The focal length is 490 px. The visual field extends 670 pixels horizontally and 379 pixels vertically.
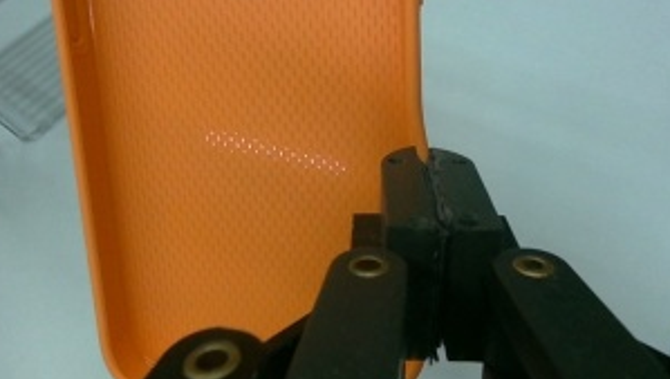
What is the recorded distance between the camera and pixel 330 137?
0.312 ft

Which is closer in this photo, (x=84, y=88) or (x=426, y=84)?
(x=84, y=88)

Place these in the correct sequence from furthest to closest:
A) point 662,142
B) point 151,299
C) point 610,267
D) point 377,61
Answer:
point 662,142 → point 610,267 → point 151,299 → point 377,61

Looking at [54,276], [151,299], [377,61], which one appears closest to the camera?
[377,61]

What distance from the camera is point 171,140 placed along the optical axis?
0.099 meters

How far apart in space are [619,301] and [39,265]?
0.260m

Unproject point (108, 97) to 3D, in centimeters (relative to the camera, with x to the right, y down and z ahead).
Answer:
(-4.4, -1.8, 9.8)

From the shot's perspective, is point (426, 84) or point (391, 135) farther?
point (426, 84)

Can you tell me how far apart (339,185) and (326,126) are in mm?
12

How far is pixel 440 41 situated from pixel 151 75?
0.206m

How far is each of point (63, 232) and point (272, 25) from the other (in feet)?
0.696

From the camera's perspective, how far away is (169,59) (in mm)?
95

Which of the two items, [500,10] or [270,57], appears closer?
[270,57]

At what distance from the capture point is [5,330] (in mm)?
236

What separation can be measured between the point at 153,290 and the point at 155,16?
61 mm

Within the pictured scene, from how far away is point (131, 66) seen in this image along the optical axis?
9.6 cm

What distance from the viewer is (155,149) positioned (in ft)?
0.328

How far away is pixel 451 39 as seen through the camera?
0.266 meters

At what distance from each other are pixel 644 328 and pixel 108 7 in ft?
0.646

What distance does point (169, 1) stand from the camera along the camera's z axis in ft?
0.301

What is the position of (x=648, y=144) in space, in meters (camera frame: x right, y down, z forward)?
(0.143, -0.020, 0.208)

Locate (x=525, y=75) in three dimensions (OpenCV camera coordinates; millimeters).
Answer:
(99, -60, 242)

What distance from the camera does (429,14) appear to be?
0.281 metres
